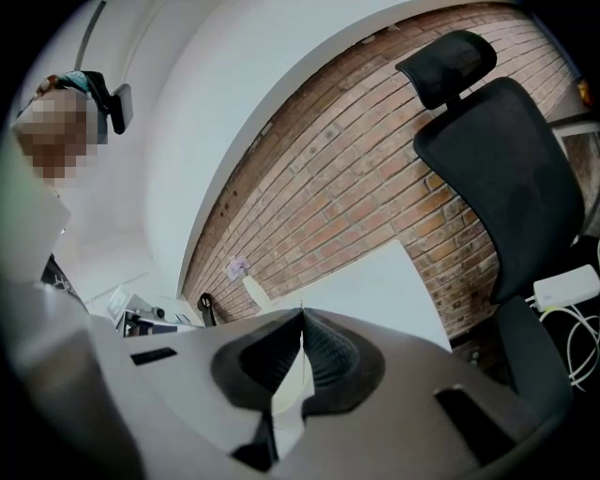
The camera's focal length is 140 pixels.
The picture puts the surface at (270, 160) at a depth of 23.7 inches.
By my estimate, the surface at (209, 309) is 49.5 inches from the camera.
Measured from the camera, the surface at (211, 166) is 22.7 inches away.
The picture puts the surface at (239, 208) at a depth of 30.4 inches.
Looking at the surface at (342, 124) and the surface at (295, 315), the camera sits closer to the surface at (295, 315).
